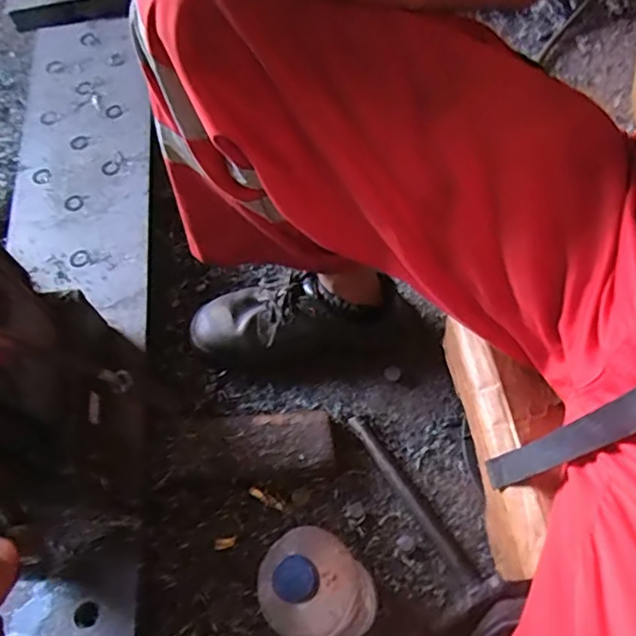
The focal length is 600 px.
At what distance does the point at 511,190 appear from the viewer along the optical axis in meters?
0.438

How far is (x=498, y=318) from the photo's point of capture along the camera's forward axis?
0.485 m

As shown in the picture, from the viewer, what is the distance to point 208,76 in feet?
1.259

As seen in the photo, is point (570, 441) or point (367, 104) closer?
point (367, 104)

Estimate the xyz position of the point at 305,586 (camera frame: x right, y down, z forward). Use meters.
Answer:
(-0.009, 0.189, 0.415)

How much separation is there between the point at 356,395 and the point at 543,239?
1.308ft

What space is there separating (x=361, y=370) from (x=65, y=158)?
1.725ft

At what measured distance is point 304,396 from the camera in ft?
2.608

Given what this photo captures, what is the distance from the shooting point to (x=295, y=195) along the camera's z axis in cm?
47.5

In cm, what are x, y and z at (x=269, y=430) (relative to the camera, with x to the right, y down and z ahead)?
(-5.9, 13.9, 72.9)

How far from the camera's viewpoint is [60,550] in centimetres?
63.2

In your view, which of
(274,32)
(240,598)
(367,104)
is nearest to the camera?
(274,32)

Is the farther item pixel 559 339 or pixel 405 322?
pixel 405 322

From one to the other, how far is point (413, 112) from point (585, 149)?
0.429 ft

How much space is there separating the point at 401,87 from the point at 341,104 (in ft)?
0.141

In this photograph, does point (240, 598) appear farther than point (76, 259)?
No

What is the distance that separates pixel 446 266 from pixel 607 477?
0.632 ft

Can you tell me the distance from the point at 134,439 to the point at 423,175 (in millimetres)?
462

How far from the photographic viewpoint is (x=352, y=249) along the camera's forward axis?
0.533 meters

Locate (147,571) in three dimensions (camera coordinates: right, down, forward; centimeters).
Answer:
(-18.5, 27.3, 64.0)

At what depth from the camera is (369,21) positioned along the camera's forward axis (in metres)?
0.375

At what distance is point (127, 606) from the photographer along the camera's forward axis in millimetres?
618

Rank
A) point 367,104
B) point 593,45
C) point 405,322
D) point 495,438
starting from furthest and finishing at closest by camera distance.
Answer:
point 593,45 > point 405,322 > point 495,438 > point 367,104
